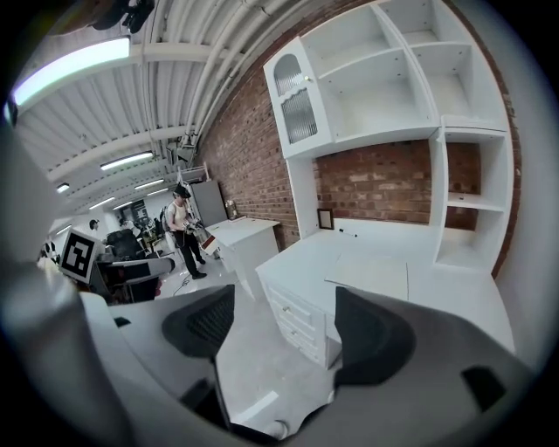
**Estimate the distance between the camera and pixel [313, 247].**
73 cm.

**Estimate how far from the lens pixel [286, 143] is.**
65 cm.

**Depth ordering question: pixel [188, 133] in front of pixel [237, 124] relative to the camera? Write 1 for yes and 0 for no.**
0

**What's the distance to pixel [269, 134] from the camera position?**
112 cm.

**Let me know the depth of pixel [271, 159].**
122 cm.

**Guess how far pixel [175, 147] is from the lens.**
244 cm.

